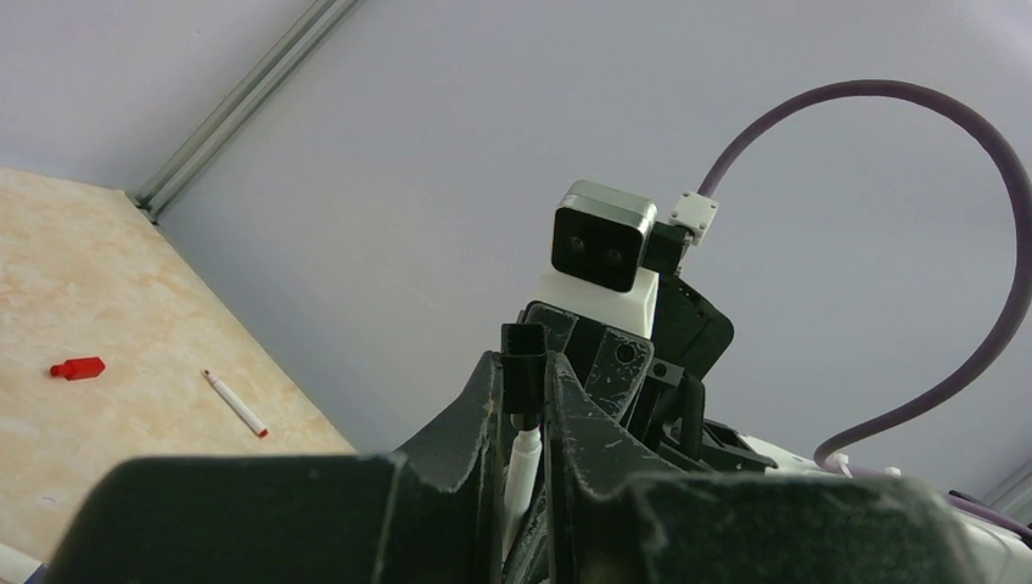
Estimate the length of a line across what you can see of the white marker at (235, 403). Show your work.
True size ≈ 8.9 cm
Endpoints: (204, 370), (265, 435)
Apparent size = √((265 − 204)² + (435 − 370)²) = 89 px
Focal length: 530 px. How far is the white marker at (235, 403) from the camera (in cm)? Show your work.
Distance from the camera = focal length × true size / apparent size = 530 × 8.9 / 89 = 53.0 cm
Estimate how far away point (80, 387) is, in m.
0.400
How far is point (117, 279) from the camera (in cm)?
52.3
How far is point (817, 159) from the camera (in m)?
0.630
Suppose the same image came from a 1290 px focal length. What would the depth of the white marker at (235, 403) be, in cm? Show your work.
Distance from the camera = focal length × true size / apparent size = 1290 × 8.9 / 89 = 129.0 cm
